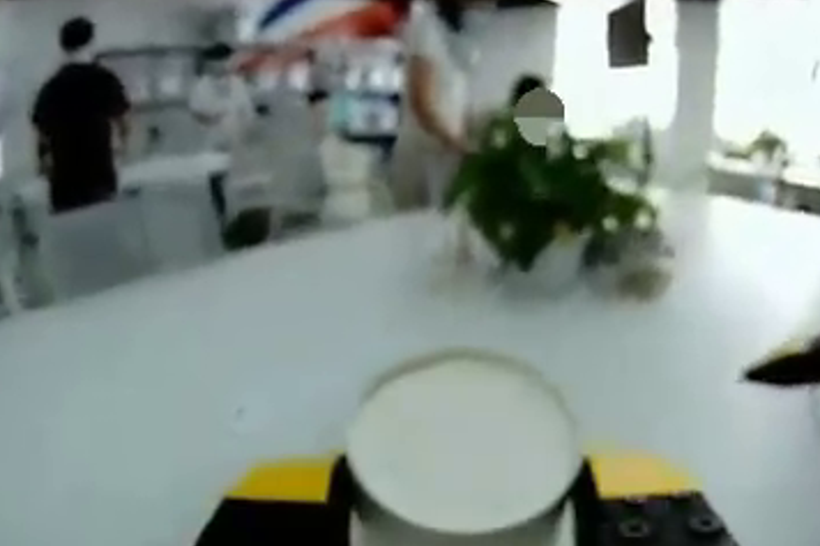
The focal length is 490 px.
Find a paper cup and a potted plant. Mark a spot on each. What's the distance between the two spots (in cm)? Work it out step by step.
Paper cup: pixel (461, 441), depth ≈ 9.8 cm
Potted plant: pixel (553, 203), depth ≈ 81.1 cm
Offset across the image ≈ 20.7 cm
Depth offset = 81.1 − 9.8 = 71.3 cm
Straight-line distance = √(offset across the image² + depth offset²) = √(20.7² + 71.3²) = 74.2 cm
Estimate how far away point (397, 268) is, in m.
1.02
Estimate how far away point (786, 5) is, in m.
3.77
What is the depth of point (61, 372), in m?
0.55
